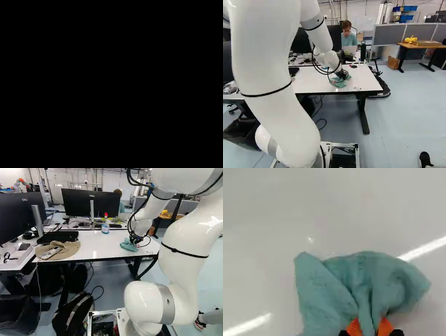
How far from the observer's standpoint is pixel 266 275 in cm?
26.7

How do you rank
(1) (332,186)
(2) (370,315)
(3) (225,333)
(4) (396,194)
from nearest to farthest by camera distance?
(2) (370,315) → (3) (225,333) → (4) (396,194) → (1) (332,186)

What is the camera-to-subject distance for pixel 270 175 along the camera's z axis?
0.37 m

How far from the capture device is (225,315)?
251 millimetres

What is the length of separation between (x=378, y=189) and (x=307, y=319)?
0.22 meters

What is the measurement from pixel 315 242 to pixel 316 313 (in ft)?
0.38

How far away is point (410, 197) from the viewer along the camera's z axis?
0.885 feet

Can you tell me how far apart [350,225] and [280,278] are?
125 millimetres

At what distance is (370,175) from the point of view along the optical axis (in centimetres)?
31.1

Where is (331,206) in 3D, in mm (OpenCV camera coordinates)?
(-2, -67, 299)

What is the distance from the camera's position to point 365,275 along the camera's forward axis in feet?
0.62

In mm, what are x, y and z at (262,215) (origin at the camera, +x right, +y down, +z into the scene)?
(-112, -53, 325)

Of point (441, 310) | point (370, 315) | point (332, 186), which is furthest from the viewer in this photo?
point (332, 186)

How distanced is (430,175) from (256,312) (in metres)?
0.32

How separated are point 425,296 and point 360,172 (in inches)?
9.01

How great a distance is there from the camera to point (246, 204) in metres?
0.35

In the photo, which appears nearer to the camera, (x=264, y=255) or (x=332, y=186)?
(x=264, y=255)

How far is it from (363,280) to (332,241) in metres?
0.10

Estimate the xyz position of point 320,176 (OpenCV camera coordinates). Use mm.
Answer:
(-19, -121, 337)

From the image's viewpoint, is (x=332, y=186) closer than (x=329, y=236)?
No

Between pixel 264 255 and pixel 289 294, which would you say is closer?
pixel 289 294

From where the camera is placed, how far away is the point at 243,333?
9.08 inches

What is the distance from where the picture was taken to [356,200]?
293 millimetres
